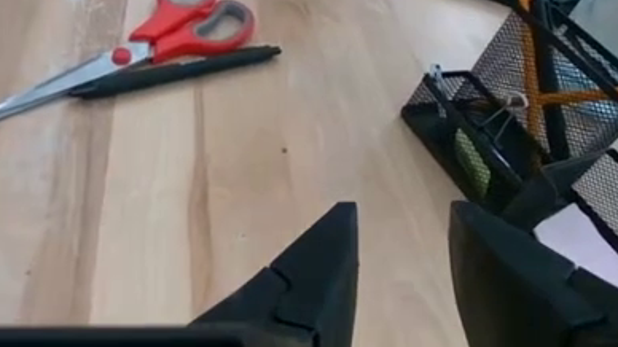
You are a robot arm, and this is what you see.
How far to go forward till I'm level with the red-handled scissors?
0.223 m

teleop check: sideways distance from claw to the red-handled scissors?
left by 0.121 m

